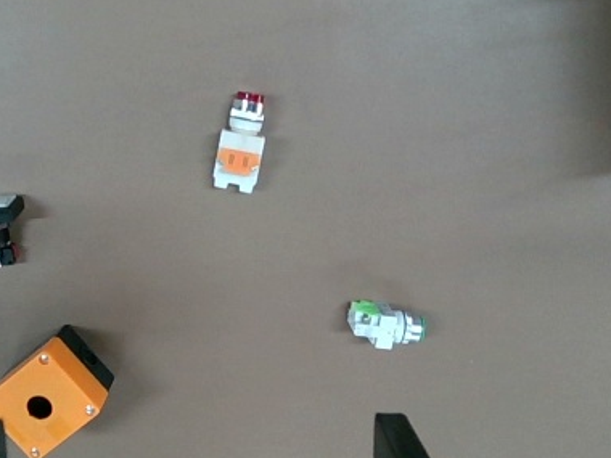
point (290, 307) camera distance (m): 0.575
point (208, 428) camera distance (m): 0.595
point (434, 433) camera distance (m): 0.616
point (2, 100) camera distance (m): 0.508
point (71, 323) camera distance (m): 0.559
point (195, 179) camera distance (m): 0.540
